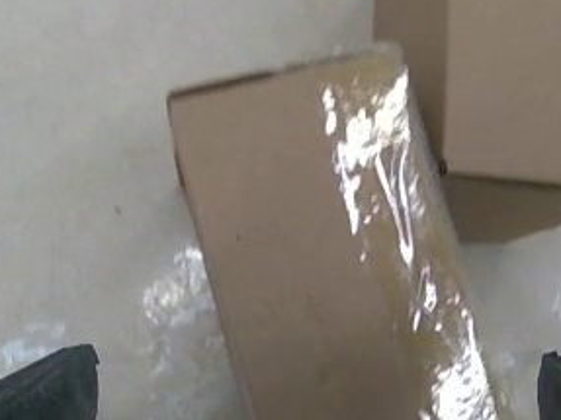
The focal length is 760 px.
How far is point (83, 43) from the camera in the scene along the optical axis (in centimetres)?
30.2

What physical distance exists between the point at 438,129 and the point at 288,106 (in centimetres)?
4.2

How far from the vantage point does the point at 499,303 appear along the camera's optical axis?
297 mm

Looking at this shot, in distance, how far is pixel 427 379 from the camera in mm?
186

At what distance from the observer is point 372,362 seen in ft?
0.611

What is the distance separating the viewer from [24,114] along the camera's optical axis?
296 millimetres

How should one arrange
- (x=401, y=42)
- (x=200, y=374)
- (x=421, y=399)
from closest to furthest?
(x=421, y=399)
(x=401, y=42)
(x=200, y=374)

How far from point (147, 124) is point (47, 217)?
5.1 centimetres

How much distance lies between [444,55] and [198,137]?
0.229ft

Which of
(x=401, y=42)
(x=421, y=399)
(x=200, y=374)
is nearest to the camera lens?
(x=421, y=399)

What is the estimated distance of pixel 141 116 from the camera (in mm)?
299

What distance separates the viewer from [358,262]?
0.190 m

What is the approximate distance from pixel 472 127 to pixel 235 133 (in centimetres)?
6.2

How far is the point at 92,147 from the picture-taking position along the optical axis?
0.971 feet

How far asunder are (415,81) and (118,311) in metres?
0.137

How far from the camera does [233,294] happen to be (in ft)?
0.617

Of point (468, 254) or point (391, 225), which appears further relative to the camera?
point (468, 254)

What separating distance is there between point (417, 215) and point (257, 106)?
4.9 centimetres

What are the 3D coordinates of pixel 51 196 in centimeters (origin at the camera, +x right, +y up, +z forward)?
(-8.4, 0.5, 29.2)

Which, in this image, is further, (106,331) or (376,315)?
(106,331)

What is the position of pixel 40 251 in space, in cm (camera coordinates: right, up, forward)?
(-8.7, -1.5, 28.8)

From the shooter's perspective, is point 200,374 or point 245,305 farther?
point 200,374

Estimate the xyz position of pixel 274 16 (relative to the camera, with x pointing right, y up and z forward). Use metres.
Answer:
(-0.002, 0.077, 0.310)
